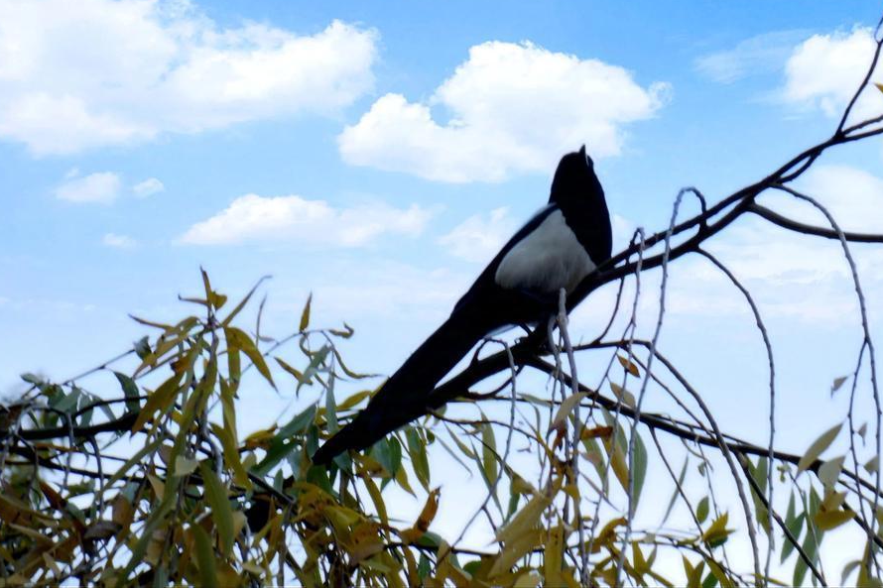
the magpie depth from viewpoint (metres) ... 1.67
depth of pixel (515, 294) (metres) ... 1.68
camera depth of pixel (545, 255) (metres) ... 1.72
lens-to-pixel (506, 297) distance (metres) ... 1.68
